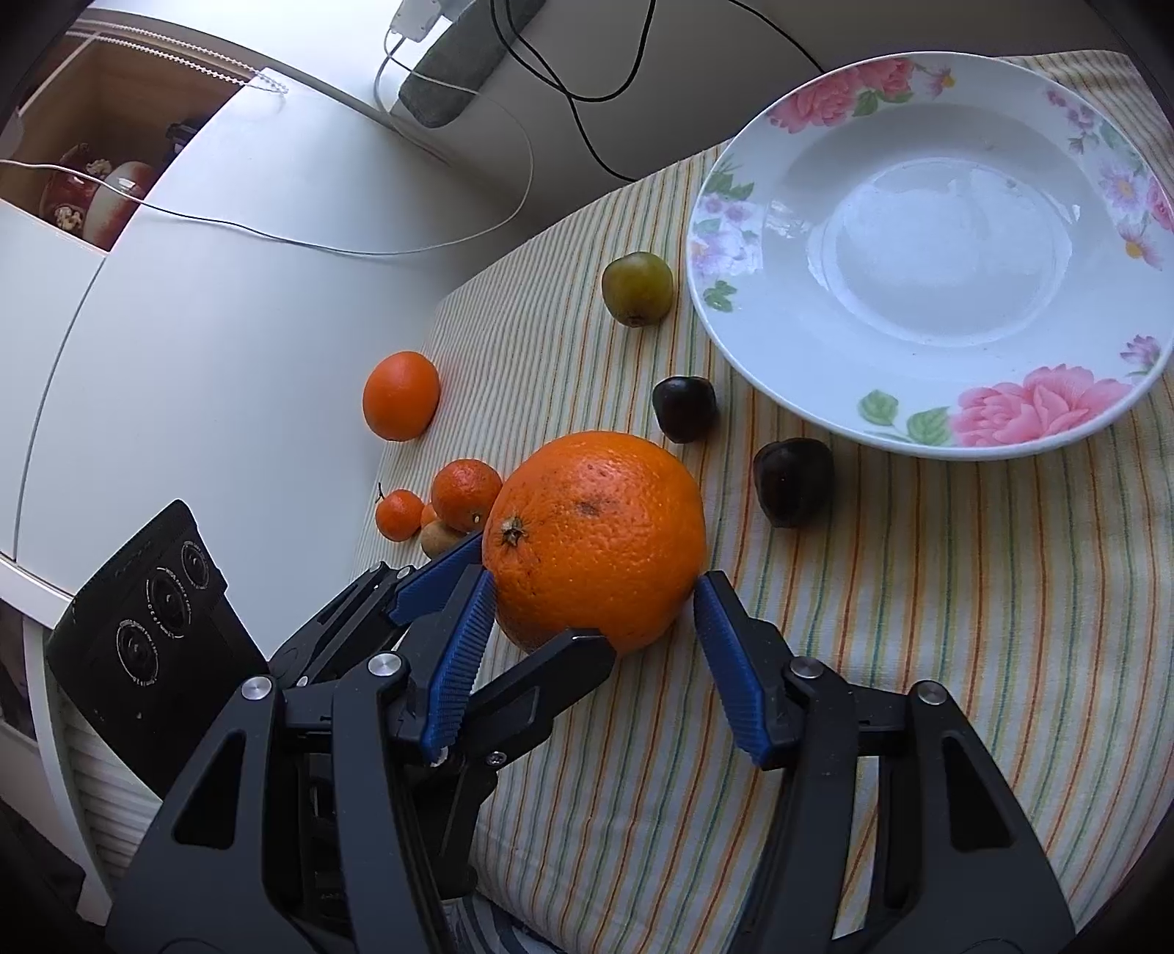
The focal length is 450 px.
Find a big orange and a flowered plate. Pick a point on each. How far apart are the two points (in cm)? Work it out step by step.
Big orange: at (596, 528), depth ≈ 10.8 cm
Flowered plate: at (931, 249), depth ≈ 10.4 cm
Offset across the image ≈ 14.0 cm
Depth offset = 10.8 − 10.4 = 0.4 cm
Distance = √(offset across the image² + depth offset²) = √(14.0² + 0.4²) = 14.0 cm
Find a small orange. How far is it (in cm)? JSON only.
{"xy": [401, 392], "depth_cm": 33.0}
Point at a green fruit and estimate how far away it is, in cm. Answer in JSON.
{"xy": [637, 282], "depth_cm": 18.0}
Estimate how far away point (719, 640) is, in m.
0.092
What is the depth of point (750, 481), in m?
0.138
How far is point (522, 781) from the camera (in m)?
0.153
